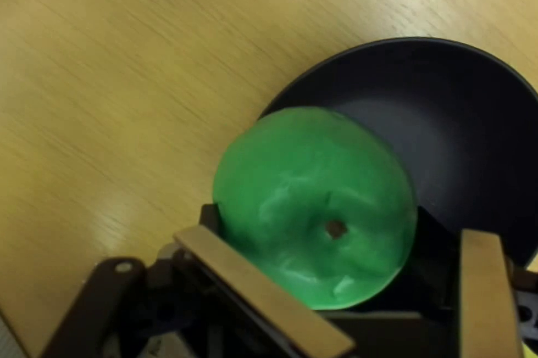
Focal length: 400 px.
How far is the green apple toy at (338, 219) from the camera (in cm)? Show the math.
Actual size ≈ 7.1 cm
Edge pixels: (238, 137), (399, 269)
Apparent size = √((399 − 238)² + (269 − 137)²) = 208 px
Depth = focal length × actual size ÷ apparent size = 400 × 7.1 ÷ 208 = 13.7 cm
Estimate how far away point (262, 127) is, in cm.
14.5
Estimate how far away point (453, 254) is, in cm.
12.7
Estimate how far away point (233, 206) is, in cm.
13.4
